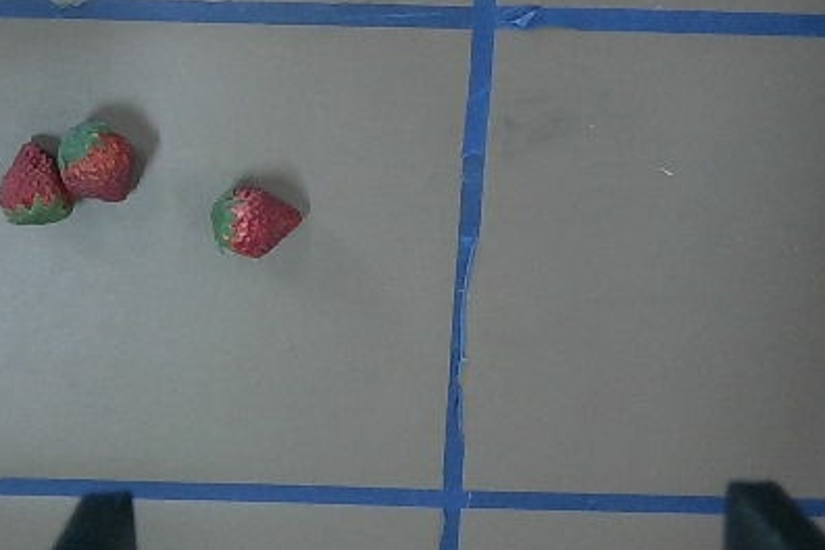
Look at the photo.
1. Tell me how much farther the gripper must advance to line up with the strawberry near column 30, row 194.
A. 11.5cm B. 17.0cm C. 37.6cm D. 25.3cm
D
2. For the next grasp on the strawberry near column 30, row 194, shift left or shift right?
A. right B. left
B
